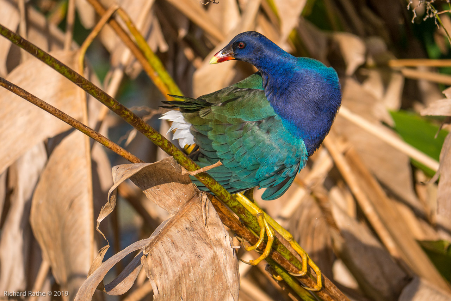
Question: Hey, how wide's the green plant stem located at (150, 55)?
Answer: 0.012 m

